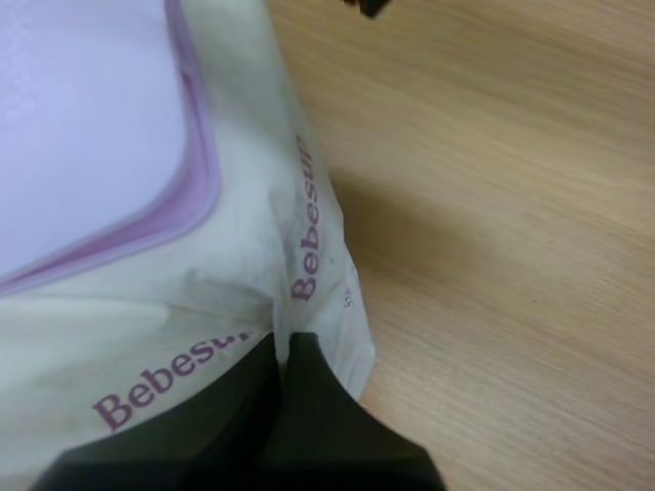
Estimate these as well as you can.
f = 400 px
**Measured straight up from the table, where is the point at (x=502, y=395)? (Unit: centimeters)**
0.0 centimetres

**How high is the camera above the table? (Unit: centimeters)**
16.3 centimetres

